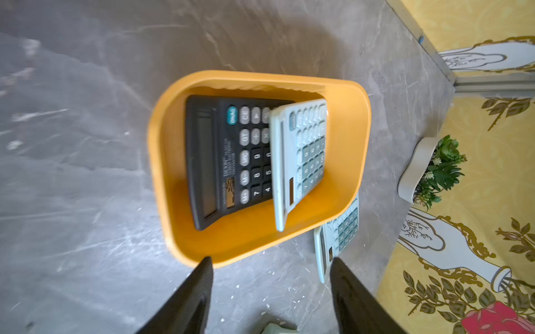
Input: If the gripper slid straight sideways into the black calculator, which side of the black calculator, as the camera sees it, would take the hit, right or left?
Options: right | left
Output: right
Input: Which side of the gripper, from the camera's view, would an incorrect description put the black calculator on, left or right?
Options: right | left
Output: right
